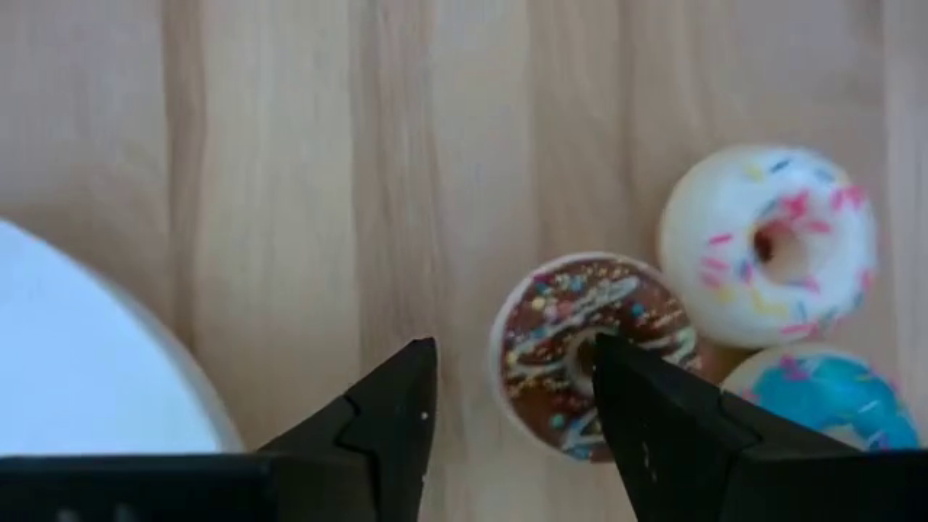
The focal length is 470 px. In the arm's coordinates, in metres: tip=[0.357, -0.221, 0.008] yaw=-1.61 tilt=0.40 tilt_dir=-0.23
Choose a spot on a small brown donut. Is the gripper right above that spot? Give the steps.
Small brown donut: at (593, 353)
Going straight down, the gripper lands at: (510, 346)
Gap right in the picture ≈ 0.019 m
Gap up in the picture ≈ -0.002 m
Picture right, in the arm's axes = (cos(yaw), sin(yaw)) = (cos(-1.61), sin(-1.61)) = (-0.039, -0.999)
Picture up, in the arm's axes = (-sin(yaw), cos(yaw)) = (0.999, -0.039)
Move = gap right · picture right + gap up · picture up = 0.019 · (-0.039, -0.999) + (-0.002) · (0.999, -0.039) = (-0.003, -0.019) m
New position = tip + move = (0.357, -0.221) + (-0.003, -0.019) = (0.354, -0.240) m
Length of the move = √((-0.003)² + (-0.019)²) = 0.019 m
Lined up (within 0.02 m)? 0.019 < 0.02, so yes
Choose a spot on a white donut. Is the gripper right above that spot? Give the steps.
White donut: at (766, 242)
Going straight down, the gripper lands at: (510, 346)
Gap right in the picture ≈ 0.062 m
Gap up in the picture ≈ 0.024 m
Picture right, in the arm's axes = (cos(yaw), sin(yaw)) = (cos(-1.61), sin(-1.61)) = (-0.039, -0.999)
Picture up, in the arm's axes = (-sin(yaw), cos(yaw)) = (0.999, -0.039)
Move = gap right · picture right + gap up · picture up = 0.062 · (-0.039, -0.999) + 0.024 · (0.999, -0.039) = (0.022, -0.063) m
New position = tip + move = (0.357, -0.221) + (0.022, -0.063) = (0.379, -0.284) m
Length of the move = √(0.022² + (-0.063)²) = 0.067 m
Lined up (within 0.02 m)? 0.067 ≥ 0.02, so no
